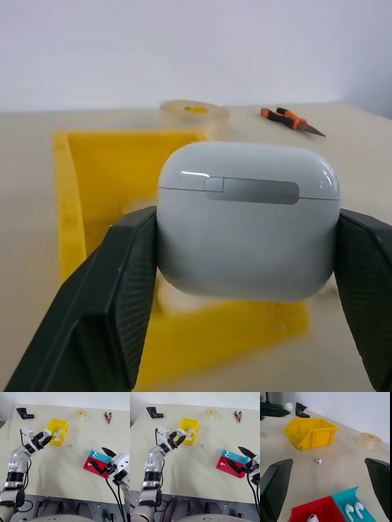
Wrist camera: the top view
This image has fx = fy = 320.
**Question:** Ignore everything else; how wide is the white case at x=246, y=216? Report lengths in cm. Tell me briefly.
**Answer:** Around 4.9 cm, I'd say.

